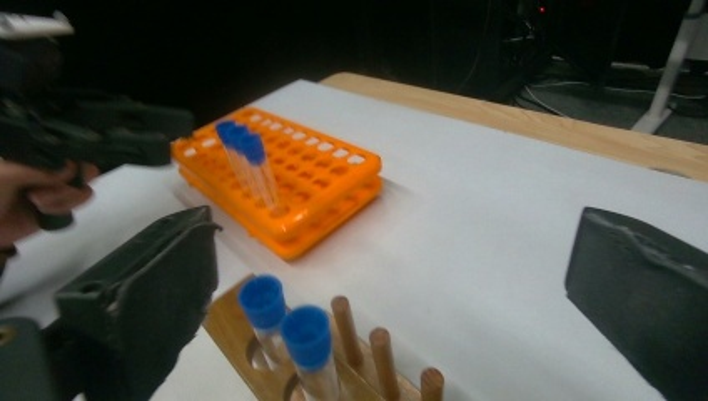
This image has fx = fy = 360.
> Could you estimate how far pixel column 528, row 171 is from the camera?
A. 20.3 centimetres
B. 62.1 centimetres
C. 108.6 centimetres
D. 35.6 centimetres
D
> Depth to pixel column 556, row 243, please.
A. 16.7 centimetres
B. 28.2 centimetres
B
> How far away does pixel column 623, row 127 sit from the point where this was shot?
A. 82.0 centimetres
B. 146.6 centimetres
B
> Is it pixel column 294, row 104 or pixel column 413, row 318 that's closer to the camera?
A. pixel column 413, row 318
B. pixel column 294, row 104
A
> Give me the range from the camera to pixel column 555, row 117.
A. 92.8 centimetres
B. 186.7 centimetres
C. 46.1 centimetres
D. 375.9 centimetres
C
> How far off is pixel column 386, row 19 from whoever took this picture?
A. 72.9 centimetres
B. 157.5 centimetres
B
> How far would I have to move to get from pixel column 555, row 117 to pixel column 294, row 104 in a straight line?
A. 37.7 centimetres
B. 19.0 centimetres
A
